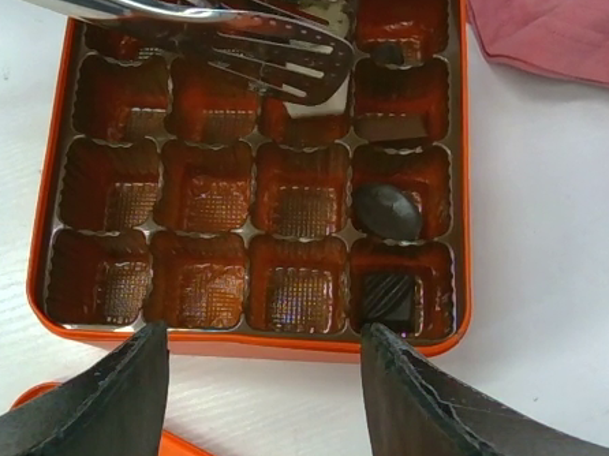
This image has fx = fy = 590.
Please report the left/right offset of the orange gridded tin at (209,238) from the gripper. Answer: 26 mm to the left.
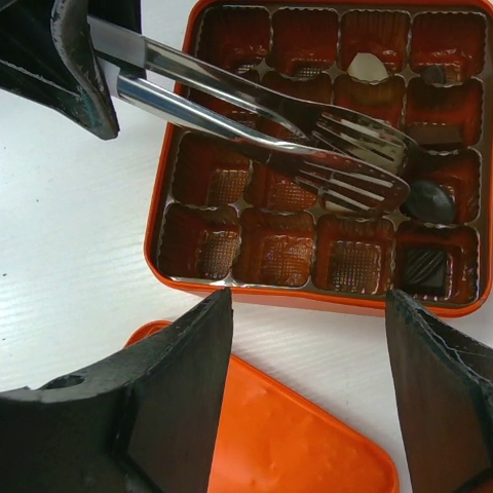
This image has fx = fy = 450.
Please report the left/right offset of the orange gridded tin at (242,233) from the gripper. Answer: 38 mm to the left.
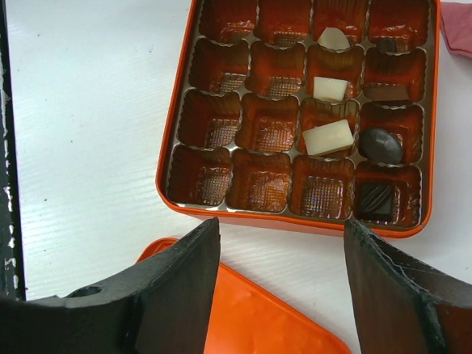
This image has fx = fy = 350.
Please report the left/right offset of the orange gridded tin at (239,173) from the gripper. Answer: 32 mm to the left.
